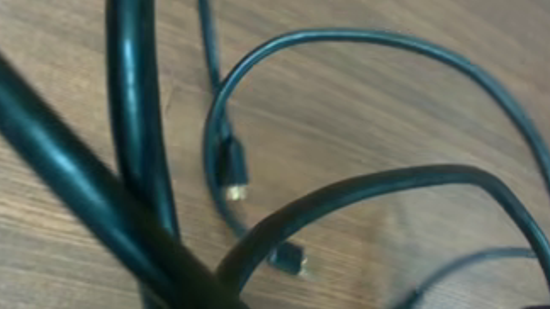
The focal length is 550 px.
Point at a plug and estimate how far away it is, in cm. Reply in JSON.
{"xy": [230, 170], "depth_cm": 32.9}
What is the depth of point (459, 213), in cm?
41.1
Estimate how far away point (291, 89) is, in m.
0.351
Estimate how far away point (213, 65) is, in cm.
32.8
